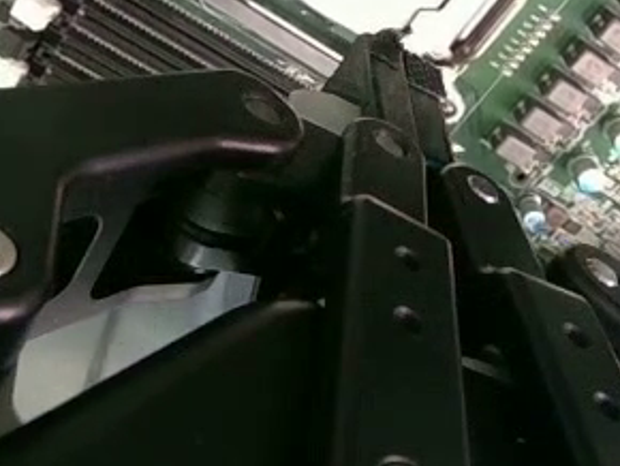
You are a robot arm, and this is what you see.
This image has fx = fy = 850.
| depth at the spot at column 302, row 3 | 21.1 cm |
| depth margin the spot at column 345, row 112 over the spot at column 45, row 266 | 6.3 cm |
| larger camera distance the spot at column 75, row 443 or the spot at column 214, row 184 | the spot at column 214, row 184 |
